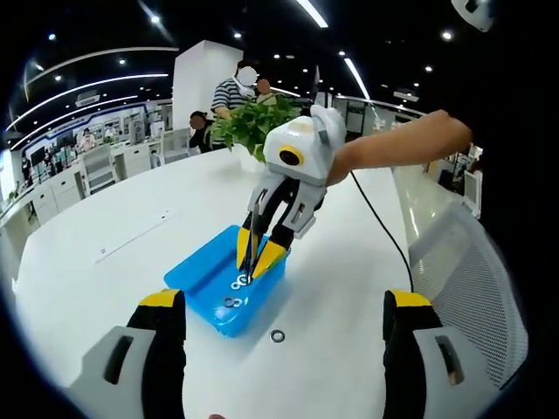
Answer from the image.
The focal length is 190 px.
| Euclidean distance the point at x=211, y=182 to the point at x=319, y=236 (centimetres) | 47.1 |
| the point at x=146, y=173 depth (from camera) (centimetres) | 77.8 |
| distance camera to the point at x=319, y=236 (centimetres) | 40.4 |
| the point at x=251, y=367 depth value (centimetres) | 15.7 |
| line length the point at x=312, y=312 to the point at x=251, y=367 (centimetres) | 11.8 |
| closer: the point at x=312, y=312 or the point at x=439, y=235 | point at x=312, y=312 |
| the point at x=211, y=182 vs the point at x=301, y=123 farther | point at x=211, y=182 |
